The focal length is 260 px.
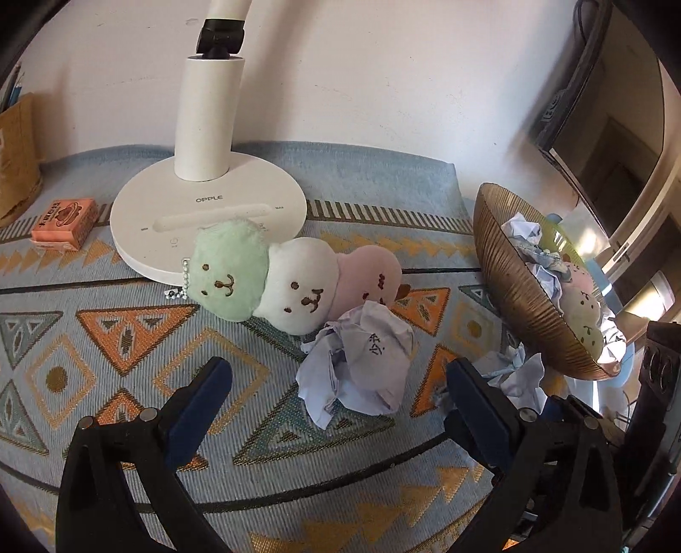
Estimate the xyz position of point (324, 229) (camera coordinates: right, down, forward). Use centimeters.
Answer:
(-1.0, -4.5, 21.4)

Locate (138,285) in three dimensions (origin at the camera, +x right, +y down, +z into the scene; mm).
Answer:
(-122, 1, 128)

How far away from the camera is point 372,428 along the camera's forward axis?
4.93 inches

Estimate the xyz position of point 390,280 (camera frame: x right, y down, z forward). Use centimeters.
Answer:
(2.8, -0.2, 13.6)

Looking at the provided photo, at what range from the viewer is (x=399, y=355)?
0.109 m

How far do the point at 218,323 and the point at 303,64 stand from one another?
9.61 inches

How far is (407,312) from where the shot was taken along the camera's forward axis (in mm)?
187

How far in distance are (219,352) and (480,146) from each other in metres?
0.426

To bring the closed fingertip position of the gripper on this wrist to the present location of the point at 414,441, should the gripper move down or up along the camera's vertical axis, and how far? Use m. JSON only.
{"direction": "down", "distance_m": 0.056}

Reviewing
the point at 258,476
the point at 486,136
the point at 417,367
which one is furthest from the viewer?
the point at 486,136

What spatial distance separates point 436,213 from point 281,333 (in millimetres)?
256

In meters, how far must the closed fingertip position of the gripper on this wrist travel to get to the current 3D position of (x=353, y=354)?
0.028

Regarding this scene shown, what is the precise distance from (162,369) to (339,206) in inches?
7.94

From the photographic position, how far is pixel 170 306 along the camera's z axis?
129 millimetres

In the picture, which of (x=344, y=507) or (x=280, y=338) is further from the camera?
(x=280, y=338)

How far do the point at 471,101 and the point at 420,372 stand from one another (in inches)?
13.47

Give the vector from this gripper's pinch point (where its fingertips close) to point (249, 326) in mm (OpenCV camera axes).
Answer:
(-49, -11, 10)

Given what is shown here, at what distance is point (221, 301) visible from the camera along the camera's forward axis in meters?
0.115

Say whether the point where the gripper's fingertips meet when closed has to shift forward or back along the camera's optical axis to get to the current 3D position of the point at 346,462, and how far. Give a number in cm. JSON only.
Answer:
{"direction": "back", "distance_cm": 2.1}

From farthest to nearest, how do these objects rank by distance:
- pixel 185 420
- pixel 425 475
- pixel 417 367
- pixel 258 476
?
pixel 417 367
pixel 425 475
pixel 258 476
pixel 185 420

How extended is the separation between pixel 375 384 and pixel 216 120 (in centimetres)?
19.5

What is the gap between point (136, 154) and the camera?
0.616 feet

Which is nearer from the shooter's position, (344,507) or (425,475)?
(344,507)

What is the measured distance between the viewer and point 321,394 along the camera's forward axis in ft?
0.354

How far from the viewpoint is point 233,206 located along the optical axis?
0.173 meters

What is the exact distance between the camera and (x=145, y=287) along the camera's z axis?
12.9cm

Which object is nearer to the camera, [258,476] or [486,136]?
[258,476]
